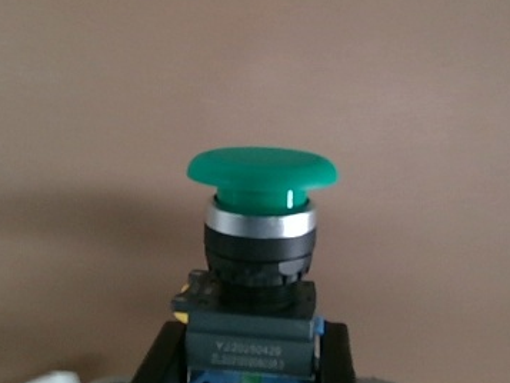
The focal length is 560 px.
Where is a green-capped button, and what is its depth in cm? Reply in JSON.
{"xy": [256, 180], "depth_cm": 14.6}
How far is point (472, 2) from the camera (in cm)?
43.2
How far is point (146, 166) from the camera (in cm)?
43.8
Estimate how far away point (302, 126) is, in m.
0.435
